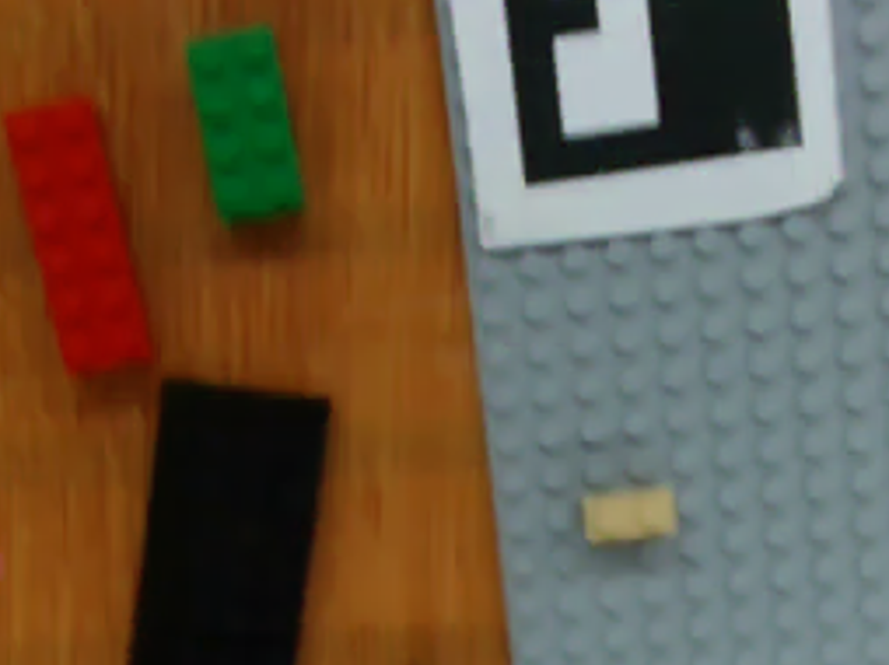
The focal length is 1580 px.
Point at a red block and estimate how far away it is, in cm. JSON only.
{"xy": [68, 187], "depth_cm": 28.5}
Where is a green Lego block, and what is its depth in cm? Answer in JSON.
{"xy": [229, 57], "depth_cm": 28.2}
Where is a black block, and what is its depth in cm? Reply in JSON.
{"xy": [239, 435], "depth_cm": 29.4}
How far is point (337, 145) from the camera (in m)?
0.29
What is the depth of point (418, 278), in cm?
29.5
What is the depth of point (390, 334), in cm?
29.6
